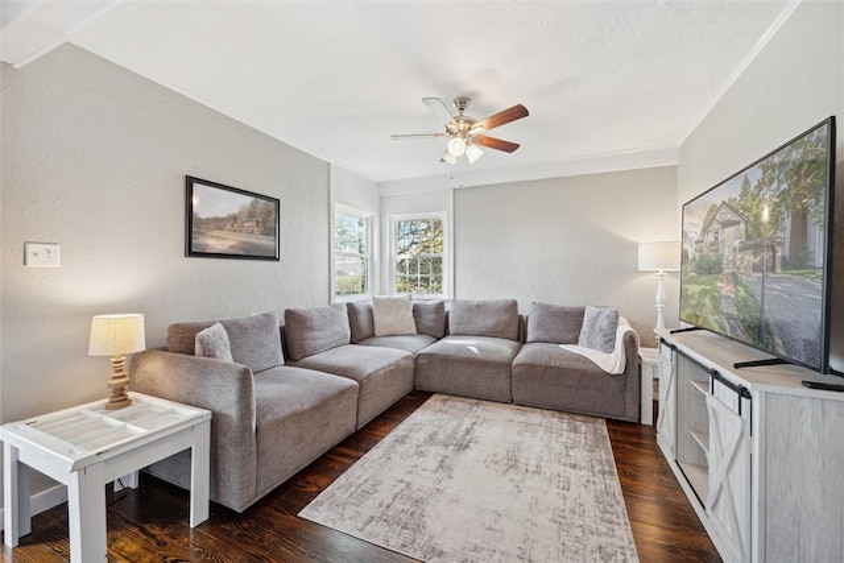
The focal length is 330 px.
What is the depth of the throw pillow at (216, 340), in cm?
207.3
